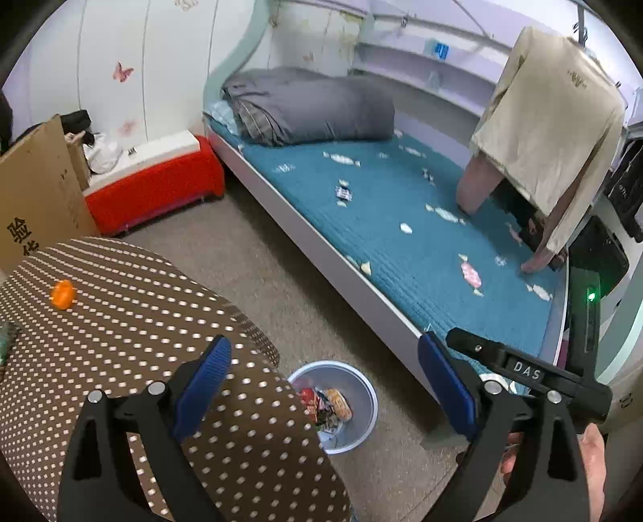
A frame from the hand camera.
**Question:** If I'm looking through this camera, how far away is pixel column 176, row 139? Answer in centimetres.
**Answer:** 108.2 cm

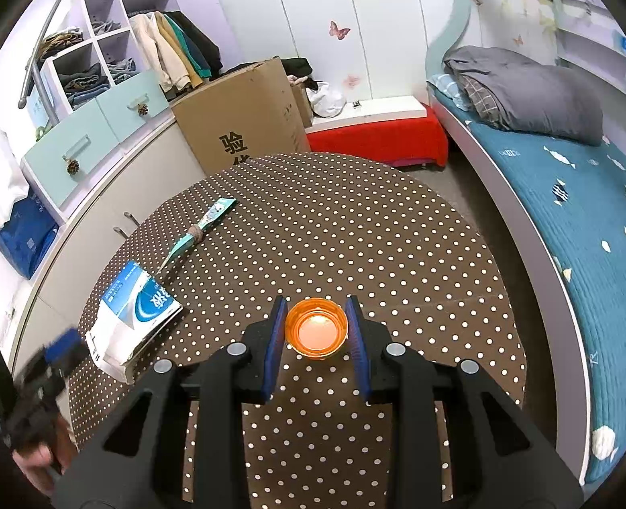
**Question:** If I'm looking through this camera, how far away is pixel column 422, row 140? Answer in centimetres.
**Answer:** 116.5 cm

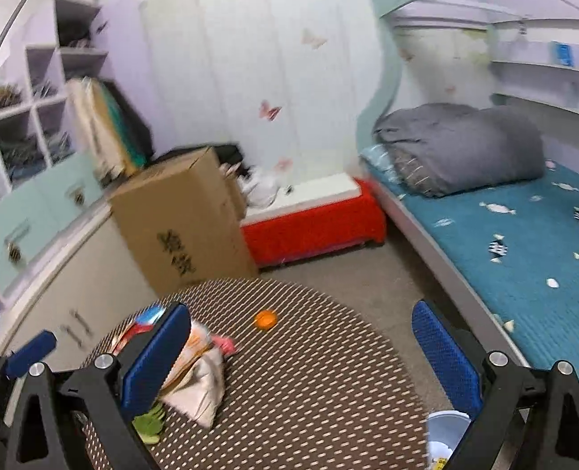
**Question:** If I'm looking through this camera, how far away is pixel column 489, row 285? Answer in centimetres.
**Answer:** 64.2 cm

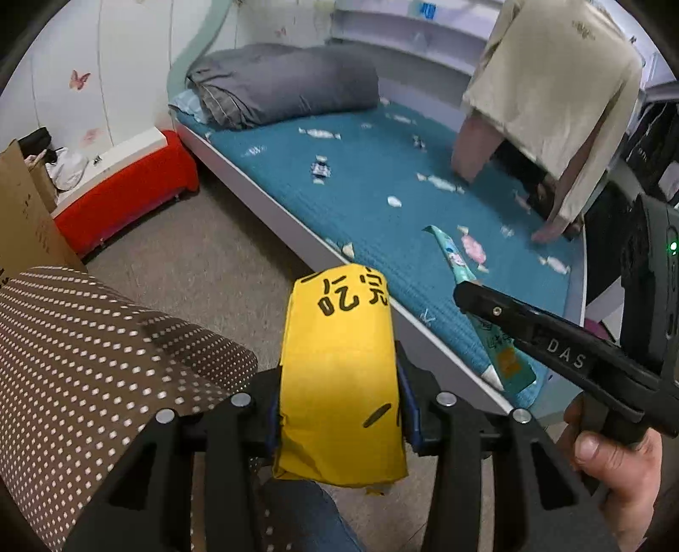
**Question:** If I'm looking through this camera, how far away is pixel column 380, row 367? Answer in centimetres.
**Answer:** 8.9 cm

